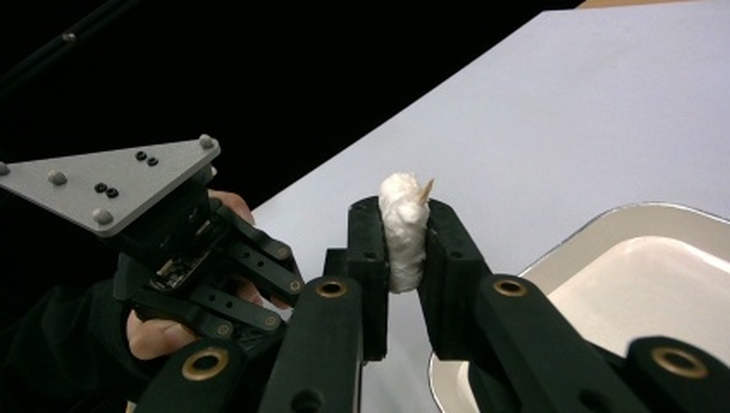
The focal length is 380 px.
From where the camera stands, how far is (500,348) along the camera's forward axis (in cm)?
6.1

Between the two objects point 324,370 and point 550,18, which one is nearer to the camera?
point 324,370

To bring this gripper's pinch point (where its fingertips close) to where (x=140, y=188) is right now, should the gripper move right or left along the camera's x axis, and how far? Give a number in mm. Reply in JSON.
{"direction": "left", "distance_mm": 117}

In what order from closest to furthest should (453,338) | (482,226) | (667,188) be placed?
1. (453,338)
2. (667,188)
3. (482,226)

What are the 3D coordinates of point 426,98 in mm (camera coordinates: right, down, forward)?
(81, -140, 490)

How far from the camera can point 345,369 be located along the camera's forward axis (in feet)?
0.173

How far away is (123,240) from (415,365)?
16.8cm

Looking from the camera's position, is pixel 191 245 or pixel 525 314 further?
pixel 191 245

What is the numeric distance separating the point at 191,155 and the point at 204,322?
0.090m

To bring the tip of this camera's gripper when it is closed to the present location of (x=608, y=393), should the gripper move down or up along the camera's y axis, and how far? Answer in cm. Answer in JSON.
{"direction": "down", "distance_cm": 1.7}

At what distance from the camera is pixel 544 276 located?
194 mm

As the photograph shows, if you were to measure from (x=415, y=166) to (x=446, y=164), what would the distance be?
0.037 m

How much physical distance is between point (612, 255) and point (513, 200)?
0.265ft

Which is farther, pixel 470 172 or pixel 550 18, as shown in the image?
pixel 550 18

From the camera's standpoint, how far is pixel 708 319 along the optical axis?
0.151m

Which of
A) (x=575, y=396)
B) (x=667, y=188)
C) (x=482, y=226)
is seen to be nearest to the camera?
(x=575, y=396)

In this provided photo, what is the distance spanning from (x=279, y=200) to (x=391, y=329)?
0.295m

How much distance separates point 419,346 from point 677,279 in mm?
129

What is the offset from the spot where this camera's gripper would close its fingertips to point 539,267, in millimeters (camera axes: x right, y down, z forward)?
(82, 25, 81)

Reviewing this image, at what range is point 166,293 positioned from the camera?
0.205 metres

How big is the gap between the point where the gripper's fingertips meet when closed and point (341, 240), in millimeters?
233

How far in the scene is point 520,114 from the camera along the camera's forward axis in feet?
1.133

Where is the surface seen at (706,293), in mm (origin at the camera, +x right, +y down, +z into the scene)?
(146, 37, 159)

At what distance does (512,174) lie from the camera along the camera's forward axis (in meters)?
0.287

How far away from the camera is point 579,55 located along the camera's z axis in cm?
36.9

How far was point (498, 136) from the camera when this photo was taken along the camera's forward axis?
33.5 cm

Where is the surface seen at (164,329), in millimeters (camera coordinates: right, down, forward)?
(-115, 71, 214)
